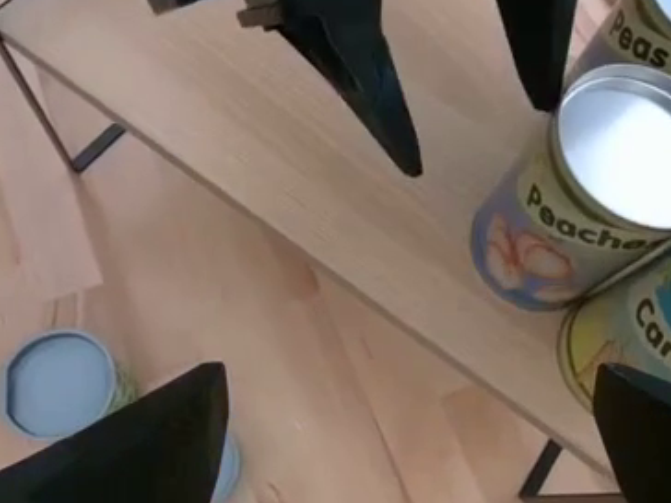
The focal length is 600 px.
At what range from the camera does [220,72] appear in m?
0.323

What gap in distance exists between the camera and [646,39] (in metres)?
0.248

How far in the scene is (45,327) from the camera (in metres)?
0.409

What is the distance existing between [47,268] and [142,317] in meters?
0.076

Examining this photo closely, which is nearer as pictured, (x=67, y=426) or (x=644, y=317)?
(x=644, y=317)

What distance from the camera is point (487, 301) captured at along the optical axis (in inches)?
11.35

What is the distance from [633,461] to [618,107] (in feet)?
0.533

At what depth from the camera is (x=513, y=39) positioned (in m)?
0.233

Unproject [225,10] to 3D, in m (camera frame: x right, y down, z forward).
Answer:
(-0.060, -0.133, 0.340)

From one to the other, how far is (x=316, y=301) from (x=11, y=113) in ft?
0.894

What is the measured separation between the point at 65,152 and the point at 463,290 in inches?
12.02

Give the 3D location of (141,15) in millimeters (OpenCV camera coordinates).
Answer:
(-104, -126, 332)

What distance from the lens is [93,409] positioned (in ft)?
1.119

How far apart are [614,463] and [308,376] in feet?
1.067

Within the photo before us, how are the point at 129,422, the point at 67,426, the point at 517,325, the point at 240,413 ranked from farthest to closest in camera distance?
the point at 240,413
the point at 67,426
the point at 517,325
the point at 129,422

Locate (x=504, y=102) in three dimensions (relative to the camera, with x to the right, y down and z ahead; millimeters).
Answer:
(95, -83, 335)

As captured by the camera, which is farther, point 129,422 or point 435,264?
point 435,264

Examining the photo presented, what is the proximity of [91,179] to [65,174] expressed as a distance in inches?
0.76

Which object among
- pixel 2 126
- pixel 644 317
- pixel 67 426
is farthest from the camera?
pixel 2 126

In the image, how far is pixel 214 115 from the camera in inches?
12.34

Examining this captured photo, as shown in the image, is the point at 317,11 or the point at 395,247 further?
the point at 395,247

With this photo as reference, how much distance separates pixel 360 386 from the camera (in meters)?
0.412

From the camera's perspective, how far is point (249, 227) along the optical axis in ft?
1.479
